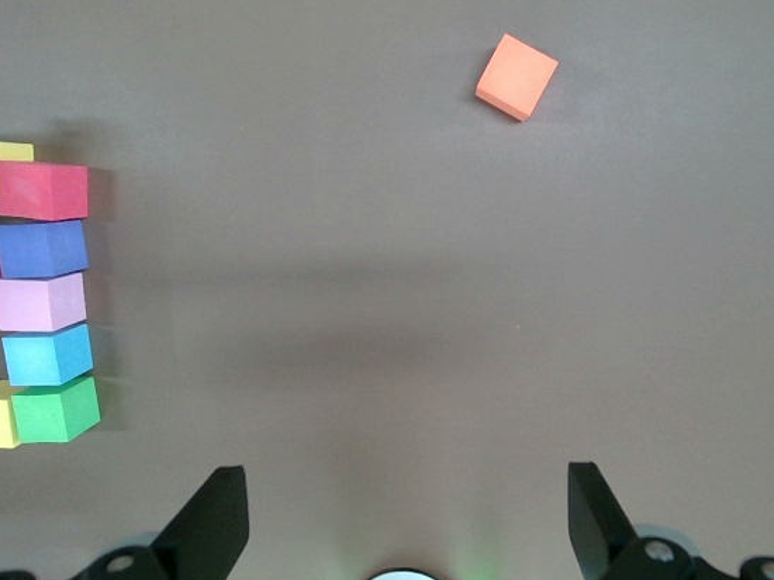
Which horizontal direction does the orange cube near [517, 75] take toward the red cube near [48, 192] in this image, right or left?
left
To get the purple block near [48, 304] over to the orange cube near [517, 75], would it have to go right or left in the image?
right
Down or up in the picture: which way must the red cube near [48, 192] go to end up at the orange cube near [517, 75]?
up
